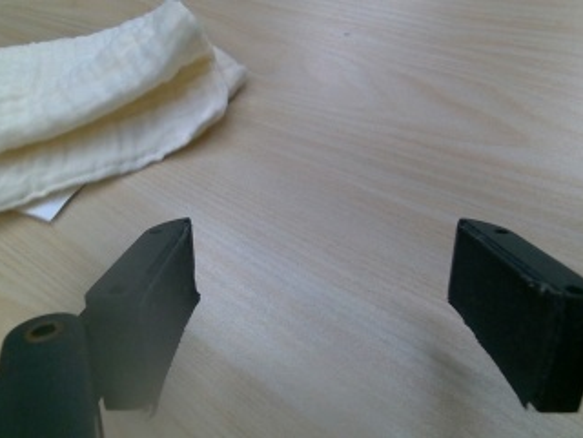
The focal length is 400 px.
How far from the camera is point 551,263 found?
0.244 ft

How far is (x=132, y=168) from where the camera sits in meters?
0.181

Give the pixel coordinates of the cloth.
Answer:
[68, 110]

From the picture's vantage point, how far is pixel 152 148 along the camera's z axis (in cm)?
18.6

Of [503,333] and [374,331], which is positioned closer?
[503,333]

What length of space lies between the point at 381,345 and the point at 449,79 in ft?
0.425

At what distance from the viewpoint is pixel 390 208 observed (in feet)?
0.486

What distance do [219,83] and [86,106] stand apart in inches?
2.40

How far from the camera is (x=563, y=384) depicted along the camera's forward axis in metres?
0.069

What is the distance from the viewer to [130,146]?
18.7 centimetres

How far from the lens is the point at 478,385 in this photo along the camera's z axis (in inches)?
4.35

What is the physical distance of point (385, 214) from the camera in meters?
0.147

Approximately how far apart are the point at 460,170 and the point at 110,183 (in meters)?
0.150

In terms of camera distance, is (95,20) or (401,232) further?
(95,20)

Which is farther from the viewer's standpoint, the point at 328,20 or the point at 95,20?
the point at 95,20

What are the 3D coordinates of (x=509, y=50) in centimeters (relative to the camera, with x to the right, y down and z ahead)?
(10.4, -8.1, 19.0)

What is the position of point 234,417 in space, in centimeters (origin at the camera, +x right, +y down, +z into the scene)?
(-1.7, 5.8, 11.5)

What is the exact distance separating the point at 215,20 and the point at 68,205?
14.8cm
